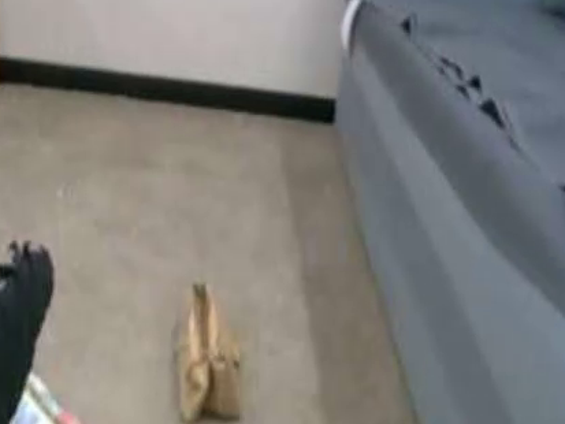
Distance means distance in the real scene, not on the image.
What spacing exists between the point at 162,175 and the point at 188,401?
1.976ft

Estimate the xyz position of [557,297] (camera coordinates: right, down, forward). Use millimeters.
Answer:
(200, 47, 483)

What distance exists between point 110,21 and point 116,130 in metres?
0.248

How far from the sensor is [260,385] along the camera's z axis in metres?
0.854

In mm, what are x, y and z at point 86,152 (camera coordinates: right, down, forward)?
(-397, -89, 1354)

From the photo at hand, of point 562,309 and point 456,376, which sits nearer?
point 562,309

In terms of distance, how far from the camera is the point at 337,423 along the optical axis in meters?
0.817

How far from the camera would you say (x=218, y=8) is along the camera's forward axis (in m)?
1.612

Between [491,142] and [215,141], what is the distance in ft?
3.034

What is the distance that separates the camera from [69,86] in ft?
5.360

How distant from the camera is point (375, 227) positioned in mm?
1030

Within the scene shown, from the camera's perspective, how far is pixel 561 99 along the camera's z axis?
741 millimetres

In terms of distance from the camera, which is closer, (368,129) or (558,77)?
(558,77)

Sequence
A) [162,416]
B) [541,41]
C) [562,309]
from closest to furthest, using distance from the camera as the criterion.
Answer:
1. [562,309]
2. [162,416]
3. [541,41]

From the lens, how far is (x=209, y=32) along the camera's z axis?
162.4cm

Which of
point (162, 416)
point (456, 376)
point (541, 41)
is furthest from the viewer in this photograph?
point (541, 41)

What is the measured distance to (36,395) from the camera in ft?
2.430

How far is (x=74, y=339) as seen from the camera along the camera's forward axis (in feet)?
2.853

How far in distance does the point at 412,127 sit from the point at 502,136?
21.9 cm

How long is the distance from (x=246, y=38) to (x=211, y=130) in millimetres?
209

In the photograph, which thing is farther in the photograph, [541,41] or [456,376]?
[541,41]

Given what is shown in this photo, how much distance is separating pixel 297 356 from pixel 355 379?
8.3cm

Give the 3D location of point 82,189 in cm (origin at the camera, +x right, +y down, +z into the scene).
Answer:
(-36.9, -3.0, 123.0)
